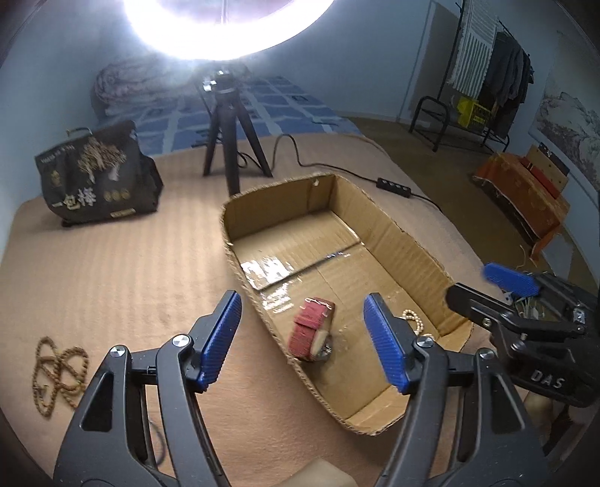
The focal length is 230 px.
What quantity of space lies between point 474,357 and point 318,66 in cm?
171.5

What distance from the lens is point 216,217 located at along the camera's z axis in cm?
31.1

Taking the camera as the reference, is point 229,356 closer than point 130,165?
Yes

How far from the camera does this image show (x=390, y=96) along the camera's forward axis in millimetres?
1579

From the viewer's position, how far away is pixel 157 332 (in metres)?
0.19

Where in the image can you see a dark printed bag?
(94, 176)

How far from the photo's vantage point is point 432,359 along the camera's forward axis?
62 mm

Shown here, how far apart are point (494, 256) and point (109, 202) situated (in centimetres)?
132.8

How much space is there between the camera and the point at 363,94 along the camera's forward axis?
4.994 ft

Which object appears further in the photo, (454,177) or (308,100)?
(454,177)

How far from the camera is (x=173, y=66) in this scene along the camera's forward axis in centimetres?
64.6

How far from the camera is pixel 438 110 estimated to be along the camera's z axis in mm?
1543

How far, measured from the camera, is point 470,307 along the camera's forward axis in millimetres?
110

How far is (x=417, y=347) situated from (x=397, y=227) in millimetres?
197

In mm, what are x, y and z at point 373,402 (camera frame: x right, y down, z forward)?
(67, 154, 166)

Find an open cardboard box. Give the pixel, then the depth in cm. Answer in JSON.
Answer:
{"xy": [393, 228], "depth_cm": 25.3}

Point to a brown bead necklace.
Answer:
(56, 370)

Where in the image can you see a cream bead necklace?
(413, 317)

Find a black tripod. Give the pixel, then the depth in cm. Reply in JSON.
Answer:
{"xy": [229, 150], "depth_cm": 27.7}

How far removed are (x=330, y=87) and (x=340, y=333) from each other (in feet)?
5.57

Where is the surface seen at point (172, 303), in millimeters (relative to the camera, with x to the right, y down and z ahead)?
(-140, 73, 216)

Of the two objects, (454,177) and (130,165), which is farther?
(454,177)

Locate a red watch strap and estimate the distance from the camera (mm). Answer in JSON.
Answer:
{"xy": [309, 331], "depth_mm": 162}
